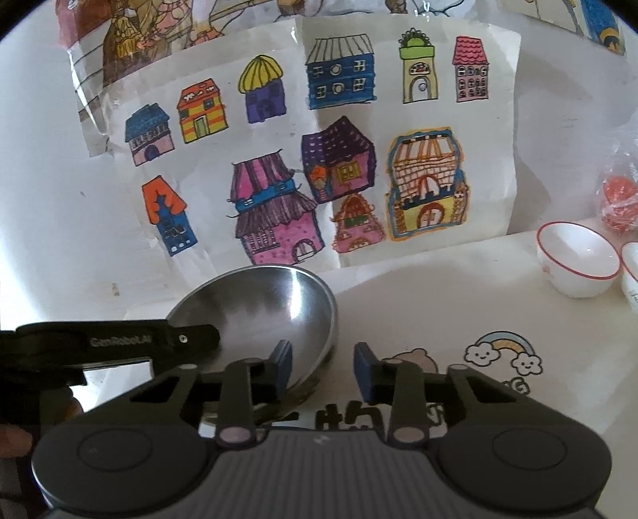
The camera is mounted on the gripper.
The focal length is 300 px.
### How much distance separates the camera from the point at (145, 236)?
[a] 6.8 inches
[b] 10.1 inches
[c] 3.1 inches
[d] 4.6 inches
b

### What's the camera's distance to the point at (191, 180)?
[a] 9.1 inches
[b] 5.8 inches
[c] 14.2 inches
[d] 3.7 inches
a

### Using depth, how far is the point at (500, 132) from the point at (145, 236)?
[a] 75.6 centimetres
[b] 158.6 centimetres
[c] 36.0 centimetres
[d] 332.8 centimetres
c

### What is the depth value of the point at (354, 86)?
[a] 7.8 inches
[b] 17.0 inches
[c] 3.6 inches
a

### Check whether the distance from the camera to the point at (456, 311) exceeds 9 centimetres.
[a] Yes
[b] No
a

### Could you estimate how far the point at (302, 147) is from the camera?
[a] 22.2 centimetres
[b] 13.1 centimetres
a

